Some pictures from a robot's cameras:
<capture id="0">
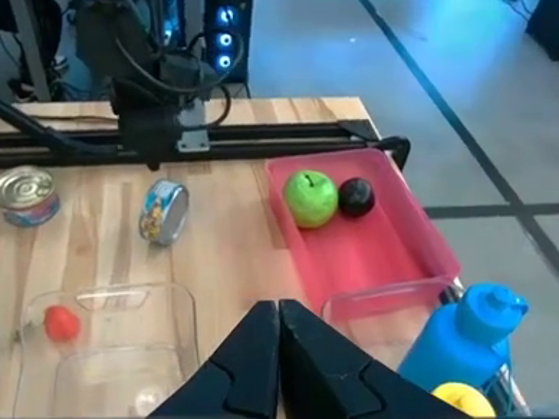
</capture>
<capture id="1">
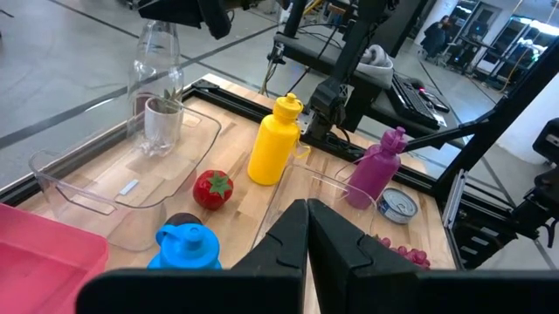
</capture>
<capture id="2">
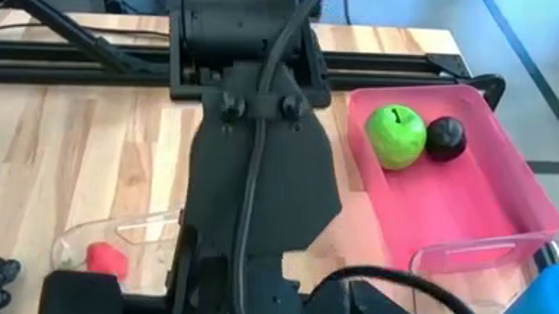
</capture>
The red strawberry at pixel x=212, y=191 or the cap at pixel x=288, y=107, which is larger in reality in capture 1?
red strawberry
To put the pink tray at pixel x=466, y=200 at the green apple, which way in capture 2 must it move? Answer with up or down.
up
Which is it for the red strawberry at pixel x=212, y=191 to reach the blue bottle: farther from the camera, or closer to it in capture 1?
closer
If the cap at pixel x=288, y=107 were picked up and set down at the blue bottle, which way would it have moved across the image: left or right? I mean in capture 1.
left
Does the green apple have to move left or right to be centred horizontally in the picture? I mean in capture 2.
left
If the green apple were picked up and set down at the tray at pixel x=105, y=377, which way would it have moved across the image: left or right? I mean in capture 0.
left
